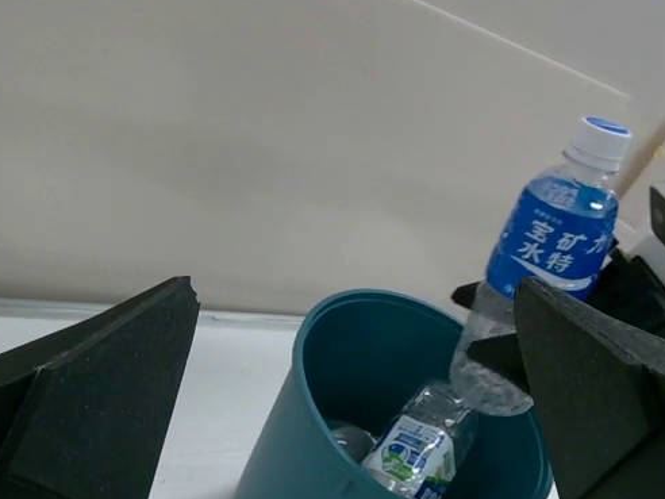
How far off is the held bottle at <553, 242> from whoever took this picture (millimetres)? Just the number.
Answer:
292
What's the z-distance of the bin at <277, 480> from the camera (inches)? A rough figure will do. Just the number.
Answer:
17
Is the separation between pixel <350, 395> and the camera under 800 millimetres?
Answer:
yep
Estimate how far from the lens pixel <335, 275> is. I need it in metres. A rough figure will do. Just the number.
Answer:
0.89
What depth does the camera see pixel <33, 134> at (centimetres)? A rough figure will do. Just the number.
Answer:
60
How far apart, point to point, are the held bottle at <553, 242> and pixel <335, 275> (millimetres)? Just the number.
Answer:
613
